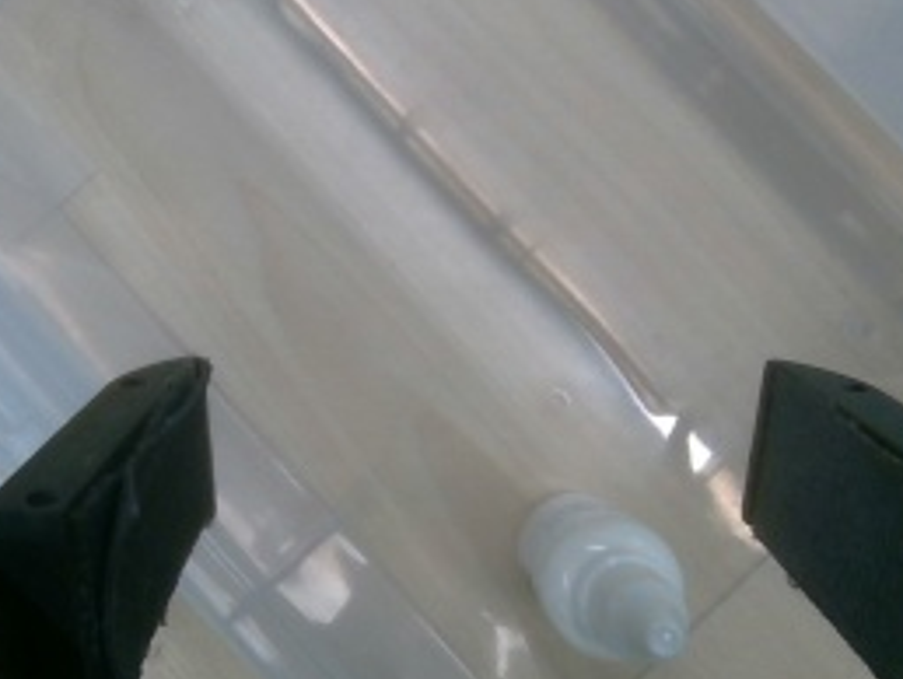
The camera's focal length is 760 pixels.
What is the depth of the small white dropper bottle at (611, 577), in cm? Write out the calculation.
True span ≈ 3.1 cm
Opposite edges: (539, 606), (672, 553)
Span in the image = √((672 - 539)² + (606 - 553)²) = 143 px
Distance from the camera = focal length × true span / span in the image = 760 × 3.1 / 143 = 16.5 cm
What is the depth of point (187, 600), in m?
0.216
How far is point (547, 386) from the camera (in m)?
0.219
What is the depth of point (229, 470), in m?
0.218
